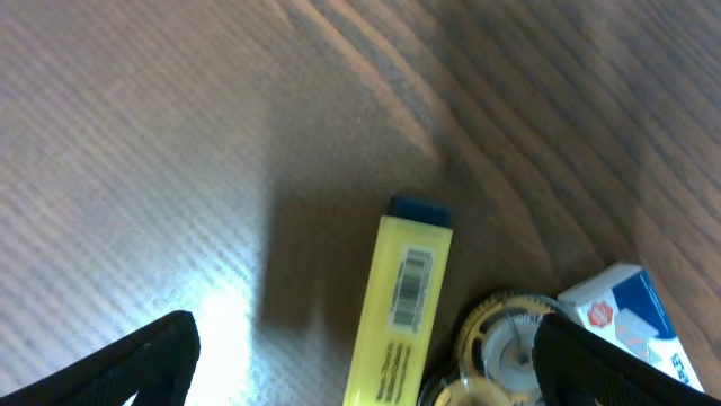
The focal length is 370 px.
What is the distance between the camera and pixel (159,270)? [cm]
13.5 centimeters

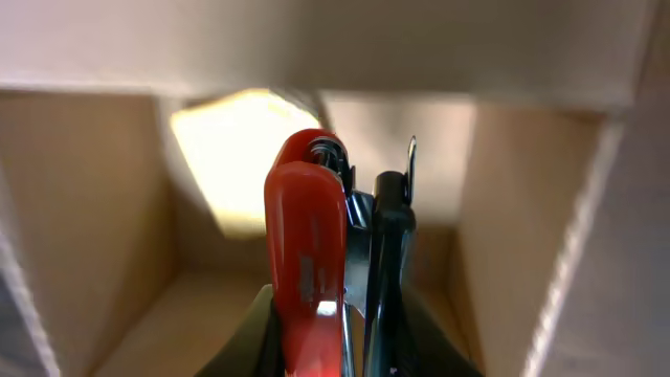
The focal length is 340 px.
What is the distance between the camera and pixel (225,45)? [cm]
8.8 centimeters

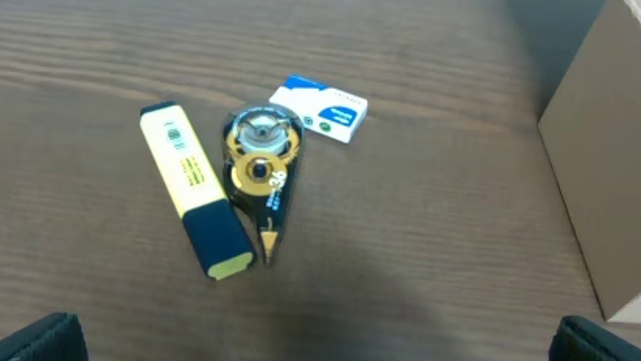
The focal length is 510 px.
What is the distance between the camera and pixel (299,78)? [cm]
31.4 centimeters

